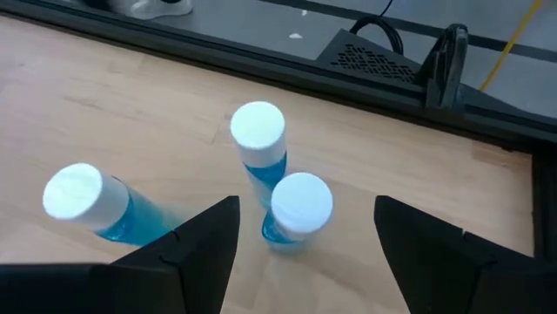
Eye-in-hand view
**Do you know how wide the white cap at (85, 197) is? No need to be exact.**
0.02 meters or so.

